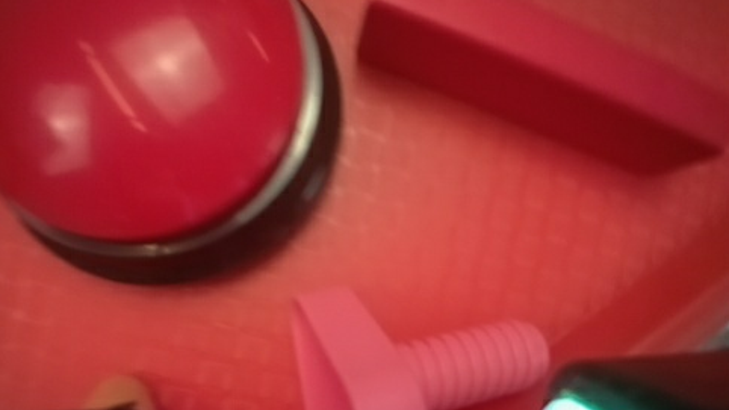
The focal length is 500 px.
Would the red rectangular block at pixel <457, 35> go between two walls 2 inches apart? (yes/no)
Yes.
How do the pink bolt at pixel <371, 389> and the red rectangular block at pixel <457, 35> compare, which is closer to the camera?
pink bolt
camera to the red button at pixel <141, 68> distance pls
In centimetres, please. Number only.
9.1
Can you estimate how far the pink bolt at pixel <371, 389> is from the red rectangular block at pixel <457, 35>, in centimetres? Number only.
7.7
